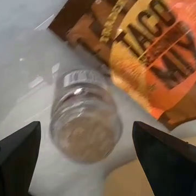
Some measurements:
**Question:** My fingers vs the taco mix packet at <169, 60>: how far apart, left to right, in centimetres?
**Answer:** 5.4 centimetres to the right

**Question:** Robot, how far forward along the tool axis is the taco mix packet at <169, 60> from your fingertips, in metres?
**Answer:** 0.021 metres

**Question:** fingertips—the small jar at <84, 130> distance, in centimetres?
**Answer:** 2.1 centimetres

